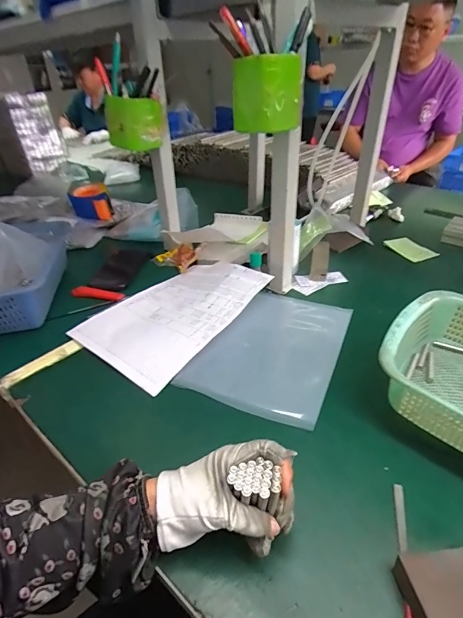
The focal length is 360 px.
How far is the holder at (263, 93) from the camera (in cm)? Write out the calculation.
Endpoints: (266, 53), (266, 134)
Physical span ≈ 10.4 cm
Apparent span = 134 - 53 = 81 px
Depth = focal length · physical span / apparent span = 360 · 10.4 / 81 = 46.2 cm
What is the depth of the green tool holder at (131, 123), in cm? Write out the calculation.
Endpoints: (105, 119), (164, 119)
Physical span ≈ 10.4 cm
Apparent span = 164 - 105 = 59 px
Depth = focal length · physical span / apparent span = 360 · 10.4 / 59 = 63.5 cm
